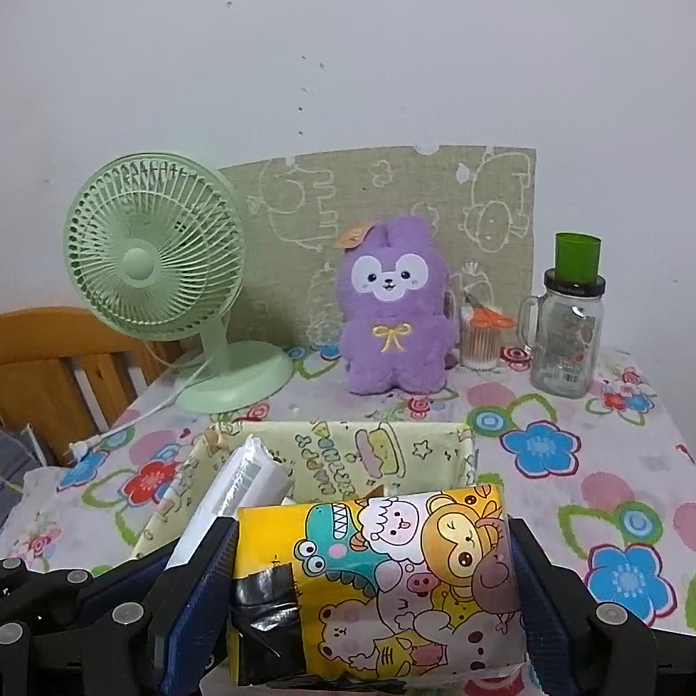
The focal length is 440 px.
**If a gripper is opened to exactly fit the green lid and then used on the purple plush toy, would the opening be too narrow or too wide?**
too narrow

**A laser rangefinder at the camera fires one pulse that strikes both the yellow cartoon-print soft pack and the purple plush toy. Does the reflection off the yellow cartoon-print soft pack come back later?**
no

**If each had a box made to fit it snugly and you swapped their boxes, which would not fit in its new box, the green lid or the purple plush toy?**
the purple plush toy

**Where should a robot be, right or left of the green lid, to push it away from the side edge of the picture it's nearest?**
right

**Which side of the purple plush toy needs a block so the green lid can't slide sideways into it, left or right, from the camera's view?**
right

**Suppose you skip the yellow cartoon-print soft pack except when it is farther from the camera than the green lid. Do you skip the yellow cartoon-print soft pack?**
yes

